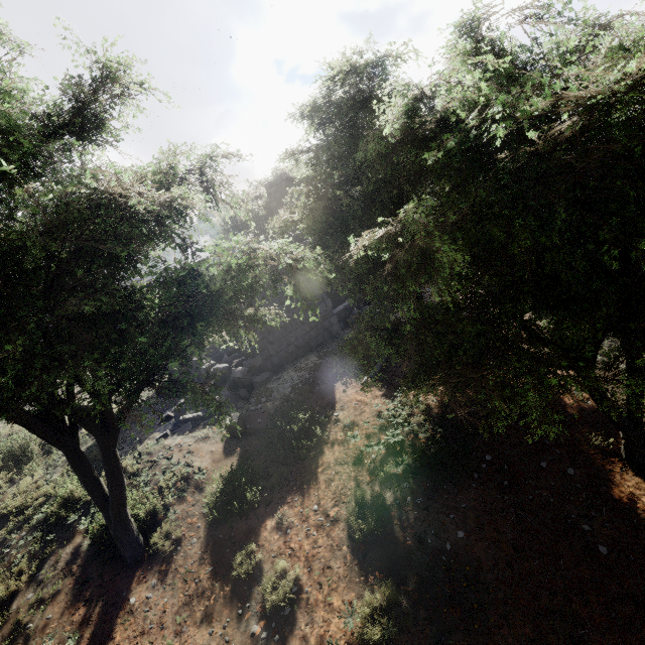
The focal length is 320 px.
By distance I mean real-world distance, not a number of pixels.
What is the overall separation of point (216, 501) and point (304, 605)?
9.43 feet

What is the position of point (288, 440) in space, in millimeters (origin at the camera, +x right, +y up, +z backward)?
(-927, -3253, -8859)

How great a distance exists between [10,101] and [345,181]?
25.0 feet

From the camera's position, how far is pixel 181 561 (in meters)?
6.39

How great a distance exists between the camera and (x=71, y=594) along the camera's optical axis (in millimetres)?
6324

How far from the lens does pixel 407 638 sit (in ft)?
15.6

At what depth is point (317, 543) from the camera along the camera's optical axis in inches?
245

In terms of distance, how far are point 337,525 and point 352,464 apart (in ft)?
4.56

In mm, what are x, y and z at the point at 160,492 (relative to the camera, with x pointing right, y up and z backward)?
(-3987, -4186, -7949)

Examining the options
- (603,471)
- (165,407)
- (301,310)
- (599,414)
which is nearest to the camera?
(301,310)

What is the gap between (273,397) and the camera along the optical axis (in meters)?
10.8

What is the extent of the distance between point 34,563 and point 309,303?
1121 centimetres

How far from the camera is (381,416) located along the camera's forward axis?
27.5 ft

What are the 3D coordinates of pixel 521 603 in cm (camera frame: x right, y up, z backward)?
(294, -414, -476)

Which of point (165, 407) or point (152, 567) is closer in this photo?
point (152, 567)

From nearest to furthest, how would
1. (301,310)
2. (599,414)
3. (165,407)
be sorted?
(301,310)
(599,414)
(165,407)

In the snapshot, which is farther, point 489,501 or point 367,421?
point 367,421

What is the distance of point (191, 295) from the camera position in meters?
4.64

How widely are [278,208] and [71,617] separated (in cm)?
2010

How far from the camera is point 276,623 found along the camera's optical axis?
5301 millimetres

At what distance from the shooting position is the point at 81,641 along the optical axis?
5.64 metres

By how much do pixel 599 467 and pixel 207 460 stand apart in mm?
8858
